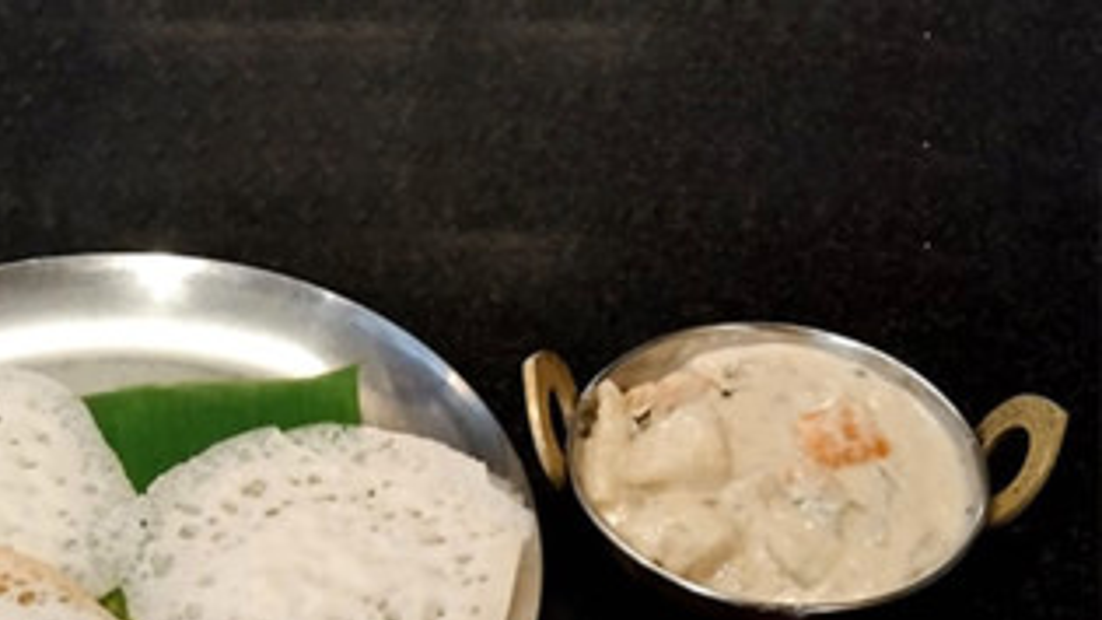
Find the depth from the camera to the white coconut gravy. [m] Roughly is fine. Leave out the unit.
0.70

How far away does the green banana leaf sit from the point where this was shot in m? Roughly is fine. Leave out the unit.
0.74

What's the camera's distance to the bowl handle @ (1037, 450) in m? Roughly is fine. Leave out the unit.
0.70

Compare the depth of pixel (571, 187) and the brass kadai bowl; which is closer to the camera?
brass kadai bowl

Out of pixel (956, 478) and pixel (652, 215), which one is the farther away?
pixel (652, 215)

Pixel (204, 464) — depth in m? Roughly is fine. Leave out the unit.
0.72

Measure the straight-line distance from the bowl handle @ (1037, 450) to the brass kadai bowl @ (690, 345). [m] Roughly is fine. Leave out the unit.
0.11

